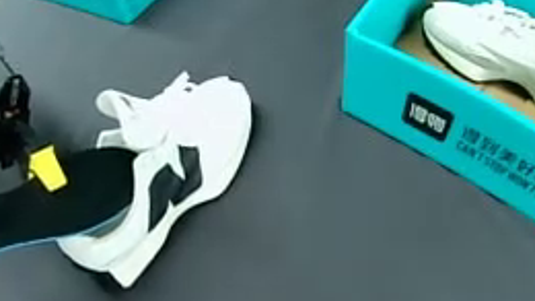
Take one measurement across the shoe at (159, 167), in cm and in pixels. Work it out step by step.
Real span ≈ 25.7 cm
Edge pixels: (126, 288), (185, 75)
Span in pixels = sqrt((185 - 126)^2 + (288 - 75)^2) = 221 px
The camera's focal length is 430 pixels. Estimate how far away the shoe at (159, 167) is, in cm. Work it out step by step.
Depth = focal length * real span / span in pixels = 430 * 25.7 / 221 = 50.0 cm
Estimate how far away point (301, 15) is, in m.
0.621
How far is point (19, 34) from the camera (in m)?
0.727
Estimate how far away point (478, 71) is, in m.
0.508
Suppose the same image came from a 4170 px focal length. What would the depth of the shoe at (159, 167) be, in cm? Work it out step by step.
Depth = focal length * real span / span in pixels = 4170 * 25.7 / 221 = 484.9 cm
